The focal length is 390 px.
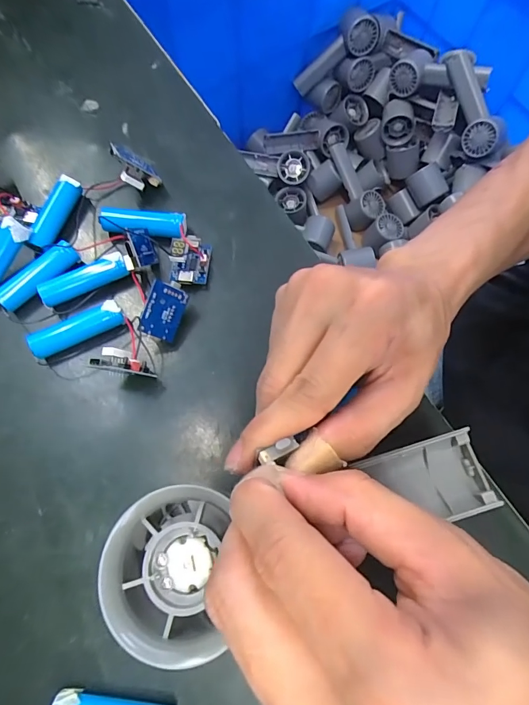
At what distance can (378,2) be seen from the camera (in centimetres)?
67.9

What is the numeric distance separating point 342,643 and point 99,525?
152 millimetres

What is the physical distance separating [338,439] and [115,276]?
161 mm

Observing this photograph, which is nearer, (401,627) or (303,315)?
(401,627)

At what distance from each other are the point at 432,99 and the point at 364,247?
0.264m

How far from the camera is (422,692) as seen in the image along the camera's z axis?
7.5 cm

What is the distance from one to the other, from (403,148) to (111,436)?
0.719 m

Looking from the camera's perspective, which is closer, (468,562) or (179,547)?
(468,562)

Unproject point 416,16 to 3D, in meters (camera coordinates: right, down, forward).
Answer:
(0.259, -0.571, 0.669)

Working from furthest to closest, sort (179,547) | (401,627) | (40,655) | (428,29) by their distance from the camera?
(428,29) > (40,655) > (179,547) > (401,627)

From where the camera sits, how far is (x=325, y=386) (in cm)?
14.5

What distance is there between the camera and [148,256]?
229mm

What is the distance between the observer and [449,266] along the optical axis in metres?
0.206

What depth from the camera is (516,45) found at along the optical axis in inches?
23.76

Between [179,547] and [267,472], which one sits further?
[179,547]

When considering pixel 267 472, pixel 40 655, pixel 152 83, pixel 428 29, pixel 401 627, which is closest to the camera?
pixel 401 627

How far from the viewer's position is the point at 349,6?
65.5cm

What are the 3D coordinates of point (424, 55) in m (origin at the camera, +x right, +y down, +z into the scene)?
(0.266, -0.494, 0.655)

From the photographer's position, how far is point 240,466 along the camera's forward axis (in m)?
0.150

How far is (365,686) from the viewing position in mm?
77

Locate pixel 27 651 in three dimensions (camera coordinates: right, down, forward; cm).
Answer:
(-10.7, 13.6, 17.9)

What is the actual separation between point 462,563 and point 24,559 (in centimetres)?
19.2

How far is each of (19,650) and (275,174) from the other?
0.722 metres
